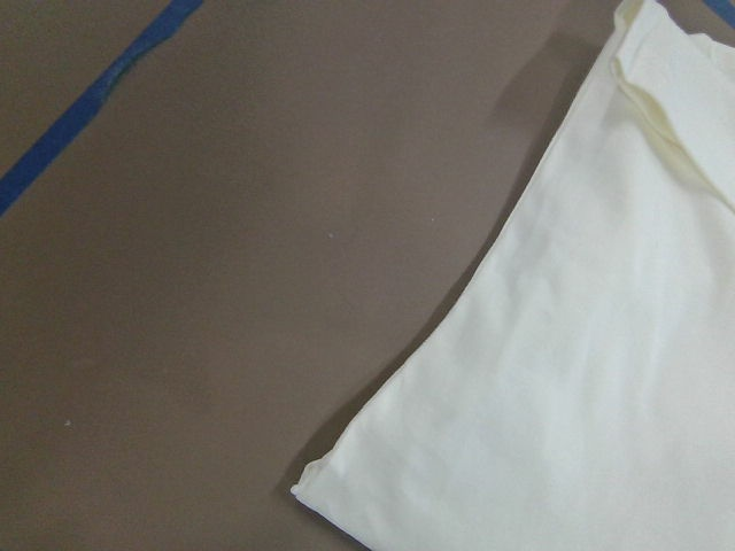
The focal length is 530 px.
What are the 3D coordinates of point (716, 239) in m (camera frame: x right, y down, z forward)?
(0.159, -0.018, 0.244)

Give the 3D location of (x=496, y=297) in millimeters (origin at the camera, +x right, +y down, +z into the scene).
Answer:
(56, 8, 232)

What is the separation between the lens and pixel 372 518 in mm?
219

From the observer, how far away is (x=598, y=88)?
0.794 ft

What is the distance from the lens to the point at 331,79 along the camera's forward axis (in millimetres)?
235

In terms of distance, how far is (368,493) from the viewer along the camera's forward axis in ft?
0.716

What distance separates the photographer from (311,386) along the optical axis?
8.74 inches

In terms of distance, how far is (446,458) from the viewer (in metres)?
0.219

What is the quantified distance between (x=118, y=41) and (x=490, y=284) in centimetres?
18.8

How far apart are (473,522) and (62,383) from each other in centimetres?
17.3

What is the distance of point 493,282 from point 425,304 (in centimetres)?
3.1

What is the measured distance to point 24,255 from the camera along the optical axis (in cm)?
21.1

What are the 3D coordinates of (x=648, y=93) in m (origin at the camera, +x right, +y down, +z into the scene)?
(0.118, -0.078, 0.224)

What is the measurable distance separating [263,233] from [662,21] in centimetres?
19.5

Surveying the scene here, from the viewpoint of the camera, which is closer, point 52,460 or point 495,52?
point 52,460

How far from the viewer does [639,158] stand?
0.239 metres

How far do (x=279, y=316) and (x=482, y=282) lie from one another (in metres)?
0.089

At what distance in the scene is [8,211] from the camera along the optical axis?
8.32 inches

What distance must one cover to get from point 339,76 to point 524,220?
10.4 cm

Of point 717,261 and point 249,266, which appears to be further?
point 717,261
